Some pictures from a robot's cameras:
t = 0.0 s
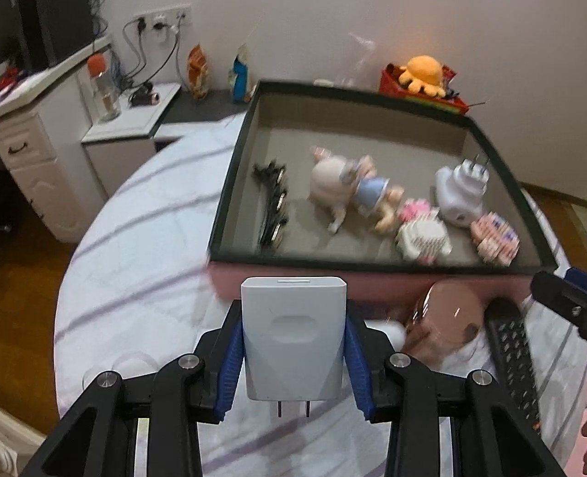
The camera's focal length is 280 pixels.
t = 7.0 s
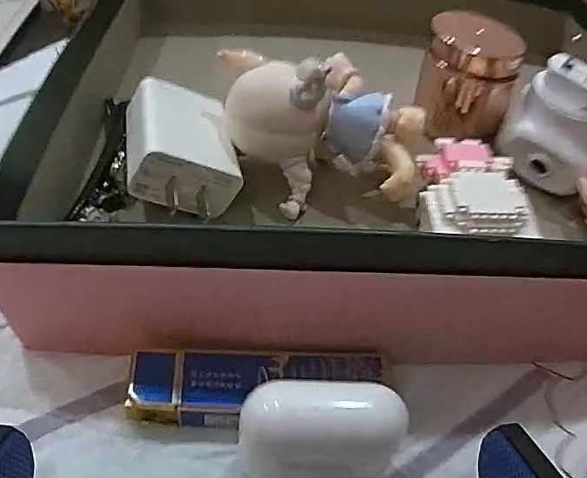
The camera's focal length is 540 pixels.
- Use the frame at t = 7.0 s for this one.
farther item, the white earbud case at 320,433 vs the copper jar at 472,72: copper jar
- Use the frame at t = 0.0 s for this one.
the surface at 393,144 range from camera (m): 0.325
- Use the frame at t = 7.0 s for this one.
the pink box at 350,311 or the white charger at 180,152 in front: pink box
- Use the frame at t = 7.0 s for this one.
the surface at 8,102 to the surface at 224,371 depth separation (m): 0.107
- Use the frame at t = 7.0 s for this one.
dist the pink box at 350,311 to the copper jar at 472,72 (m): 0.134
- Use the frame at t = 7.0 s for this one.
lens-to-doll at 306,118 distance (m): 0.197
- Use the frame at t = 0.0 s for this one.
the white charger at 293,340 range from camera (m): 0.104
